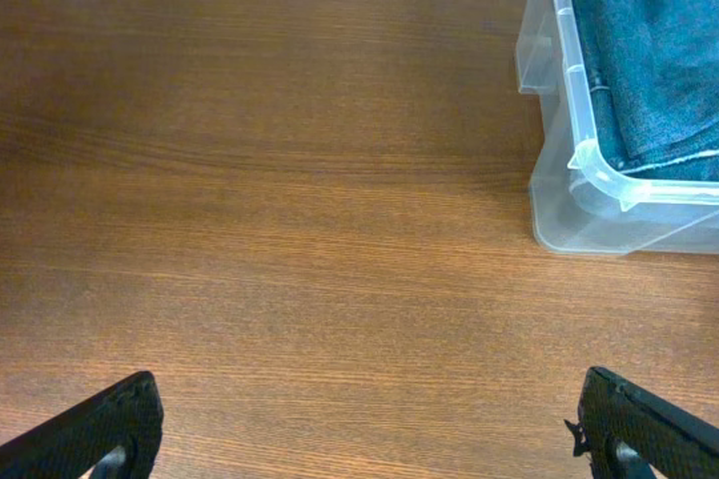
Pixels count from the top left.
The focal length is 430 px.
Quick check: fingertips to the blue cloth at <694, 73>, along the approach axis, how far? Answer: Approx. 23.4 cm.
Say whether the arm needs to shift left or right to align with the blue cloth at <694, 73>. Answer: Looks like right.
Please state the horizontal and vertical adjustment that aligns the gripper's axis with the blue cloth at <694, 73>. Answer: Go 21.3 cm right and 4.7 cm up.
